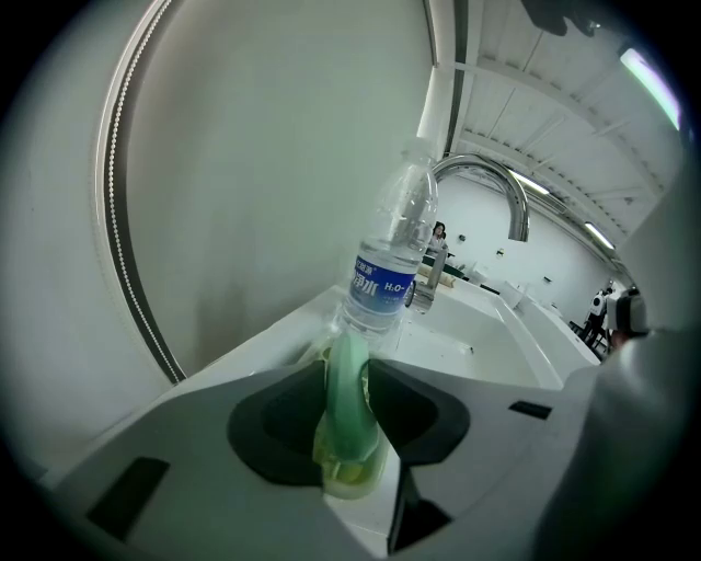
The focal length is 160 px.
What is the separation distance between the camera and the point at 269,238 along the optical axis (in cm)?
34.8

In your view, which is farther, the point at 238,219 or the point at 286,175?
the point at 286,175

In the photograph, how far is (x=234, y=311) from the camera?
331 mm

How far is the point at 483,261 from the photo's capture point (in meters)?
3.13

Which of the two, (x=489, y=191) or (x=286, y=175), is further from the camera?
(x=489, y=191)

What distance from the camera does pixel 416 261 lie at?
14.8 centimetres

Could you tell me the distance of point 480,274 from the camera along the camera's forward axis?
2.84 metres

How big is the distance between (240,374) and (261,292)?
319 mm

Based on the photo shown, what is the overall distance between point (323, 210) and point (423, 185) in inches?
15.86

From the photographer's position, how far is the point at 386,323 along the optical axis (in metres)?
0.17

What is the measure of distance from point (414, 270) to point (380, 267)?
35 mm

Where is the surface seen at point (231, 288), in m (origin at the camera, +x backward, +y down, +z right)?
(-0.305, 0.016, -0.241)

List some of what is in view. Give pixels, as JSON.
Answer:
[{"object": "yellowish soap dish", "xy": [354, 481]}]

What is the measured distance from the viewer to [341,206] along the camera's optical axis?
552 millimetres

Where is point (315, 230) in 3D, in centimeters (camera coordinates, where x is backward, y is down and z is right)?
(-48.9, -15.4, -9.6)

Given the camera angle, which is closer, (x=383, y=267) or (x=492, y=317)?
(x=383, y=267)

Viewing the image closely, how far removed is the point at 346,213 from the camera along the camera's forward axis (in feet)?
1.99

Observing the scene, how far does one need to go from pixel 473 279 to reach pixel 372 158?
3.58 m
